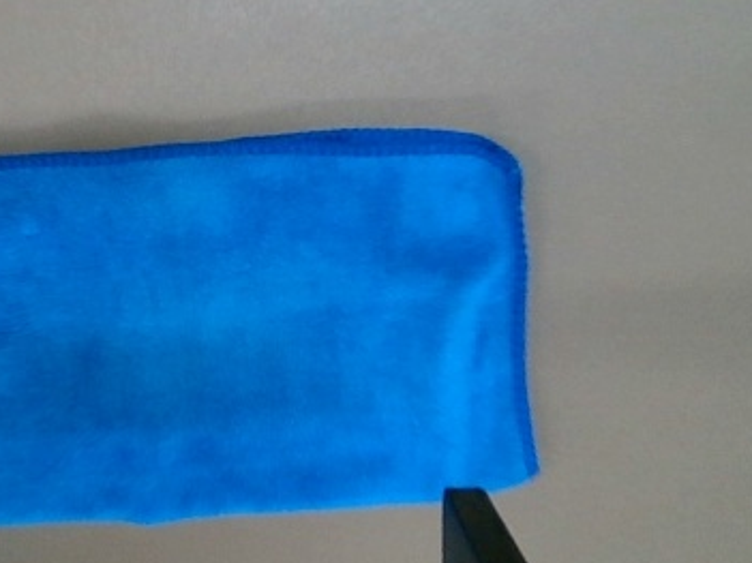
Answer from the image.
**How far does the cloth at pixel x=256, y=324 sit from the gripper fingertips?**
6.2 in

